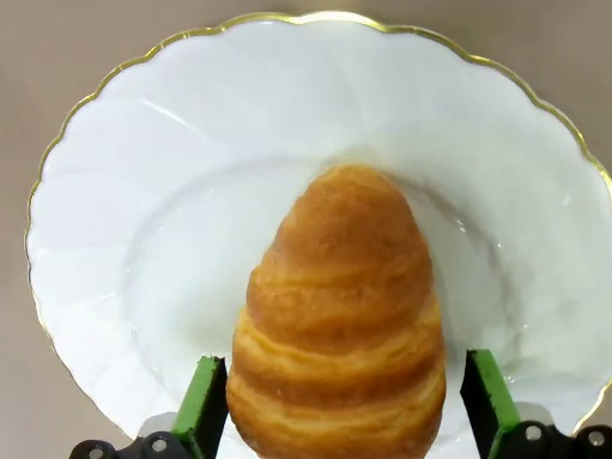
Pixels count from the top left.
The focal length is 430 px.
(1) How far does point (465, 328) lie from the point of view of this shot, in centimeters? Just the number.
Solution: 13.3
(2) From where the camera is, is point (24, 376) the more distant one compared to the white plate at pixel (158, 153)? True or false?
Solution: True
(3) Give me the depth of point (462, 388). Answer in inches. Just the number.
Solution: 5.2
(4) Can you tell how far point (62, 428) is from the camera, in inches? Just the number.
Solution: 9.1
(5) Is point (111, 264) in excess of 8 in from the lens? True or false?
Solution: False
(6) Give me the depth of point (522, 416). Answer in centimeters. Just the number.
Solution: 9.2
